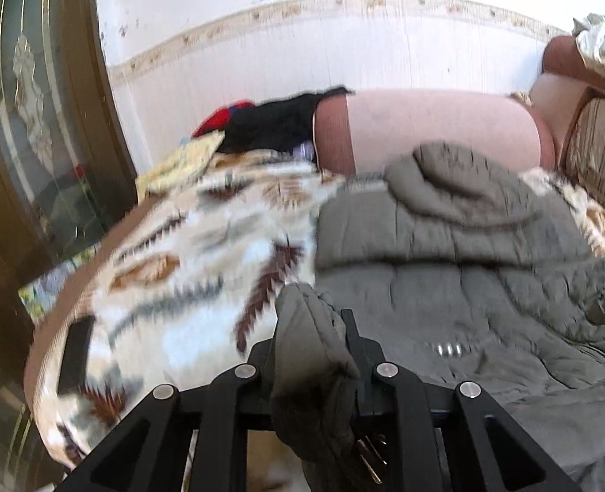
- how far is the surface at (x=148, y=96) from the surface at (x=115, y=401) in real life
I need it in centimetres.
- ~118 cm.
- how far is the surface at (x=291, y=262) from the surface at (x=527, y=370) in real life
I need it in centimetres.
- ~36 cm.
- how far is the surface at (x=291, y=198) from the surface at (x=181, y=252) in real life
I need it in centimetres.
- ~27 cm.
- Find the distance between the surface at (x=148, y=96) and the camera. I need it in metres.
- ~0.92 m.
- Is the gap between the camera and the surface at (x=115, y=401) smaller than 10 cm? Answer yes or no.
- No.
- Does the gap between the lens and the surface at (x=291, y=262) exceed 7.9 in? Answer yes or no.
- Yes.
